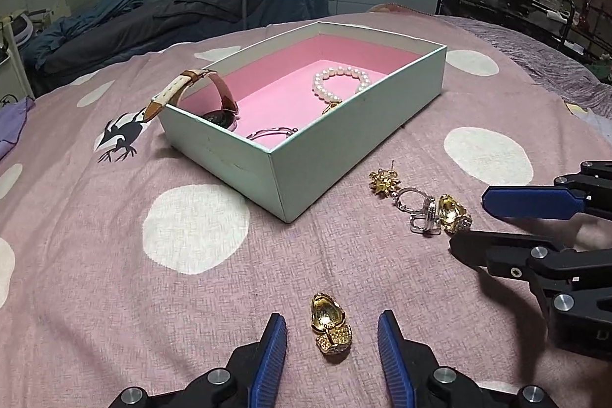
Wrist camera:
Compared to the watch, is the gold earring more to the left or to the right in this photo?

Right.

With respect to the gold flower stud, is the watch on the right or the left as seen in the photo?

Left.

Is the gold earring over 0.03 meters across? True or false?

False.

